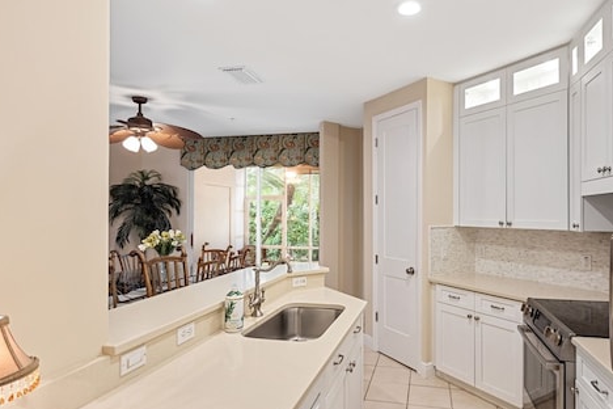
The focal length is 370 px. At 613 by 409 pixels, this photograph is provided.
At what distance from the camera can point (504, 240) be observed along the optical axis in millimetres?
3121

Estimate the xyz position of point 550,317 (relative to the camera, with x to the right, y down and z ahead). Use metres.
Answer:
(1.29, 0.60, 1.82)

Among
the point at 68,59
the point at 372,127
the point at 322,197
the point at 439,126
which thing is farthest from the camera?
the point at 322,197

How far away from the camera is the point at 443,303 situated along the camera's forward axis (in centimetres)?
305

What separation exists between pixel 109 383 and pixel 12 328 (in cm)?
38

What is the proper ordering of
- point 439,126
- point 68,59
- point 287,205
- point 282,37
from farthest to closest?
point 287,205 → point 439,126 → point 282,37 → point 68,59

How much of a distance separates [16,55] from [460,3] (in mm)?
2015

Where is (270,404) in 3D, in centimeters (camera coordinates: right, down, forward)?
(-10, 62, 117)

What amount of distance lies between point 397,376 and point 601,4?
308cm

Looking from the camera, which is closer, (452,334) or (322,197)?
(452,334)

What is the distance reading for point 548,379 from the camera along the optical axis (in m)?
1.78

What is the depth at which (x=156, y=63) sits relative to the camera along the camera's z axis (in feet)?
10.6

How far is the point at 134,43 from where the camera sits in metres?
2.85

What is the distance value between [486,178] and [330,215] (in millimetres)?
2258

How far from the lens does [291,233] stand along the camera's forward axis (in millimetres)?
6460

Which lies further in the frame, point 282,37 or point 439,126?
point 439,126

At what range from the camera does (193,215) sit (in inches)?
257

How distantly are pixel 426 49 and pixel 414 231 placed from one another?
1539 millimetres

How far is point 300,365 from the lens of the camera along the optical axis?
145 centimetres

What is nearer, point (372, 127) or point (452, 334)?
point (452, 334)

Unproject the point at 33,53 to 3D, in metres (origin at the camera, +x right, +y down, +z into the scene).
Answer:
(-0.74, -0.41, 1.11)

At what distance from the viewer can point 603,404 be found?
1.34m

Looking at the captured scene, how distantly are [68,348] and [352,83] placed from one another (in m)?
2.94
